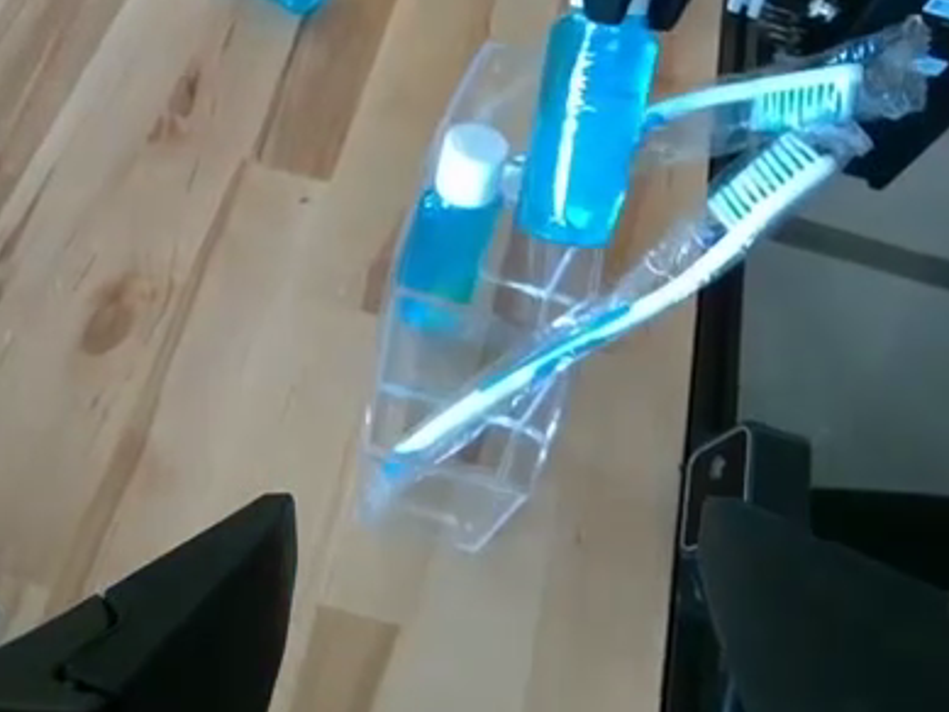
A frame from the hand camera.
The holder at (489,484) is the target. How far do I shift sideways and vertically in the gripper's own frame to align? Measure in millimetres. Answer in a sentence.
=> Aligning the claw with the holder at (489,484) in the tool frame takes 18 mm right and 91 mm down.
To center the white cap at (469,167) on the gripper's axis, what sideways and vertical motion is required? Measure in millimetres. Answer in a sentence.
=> Aligning the claw with the white cap at (469,167) in the gripper's own frame takes 6 mm right and 39 mm up.
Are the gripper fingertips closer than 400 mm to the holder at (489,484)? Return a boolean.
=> true
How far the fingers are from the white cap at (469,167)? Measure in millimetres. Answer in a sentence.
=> Right now, the white cap at (469,167) is 174 mm from the gripper tips.
